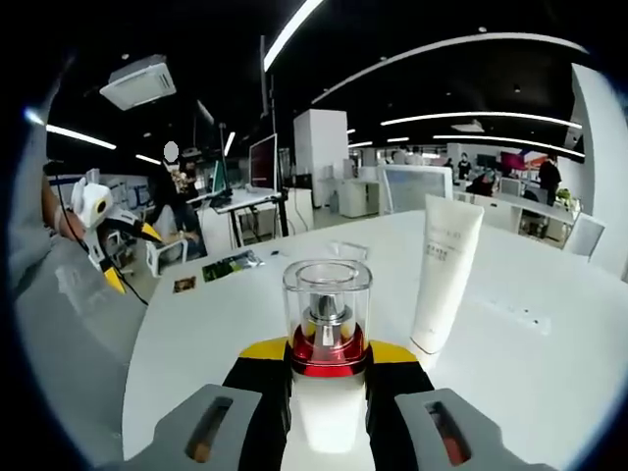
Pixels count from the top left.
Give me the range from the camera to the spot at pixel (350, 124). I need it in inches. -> Roughly 199.3 in.
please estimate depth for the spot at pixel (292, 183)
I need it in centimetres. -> Roughly 488.3 cm.
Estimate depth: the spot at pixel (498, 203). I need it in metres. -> Roughly 1.500 m.
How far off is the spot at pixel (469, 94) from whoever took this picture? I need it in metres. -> Roughly 2.467 m.
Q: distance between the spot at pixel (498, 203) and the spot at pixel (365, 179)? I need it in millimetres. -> Roughly 2312 mm.
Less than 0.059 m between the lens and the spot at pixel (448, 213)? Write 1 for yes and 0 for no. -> 0
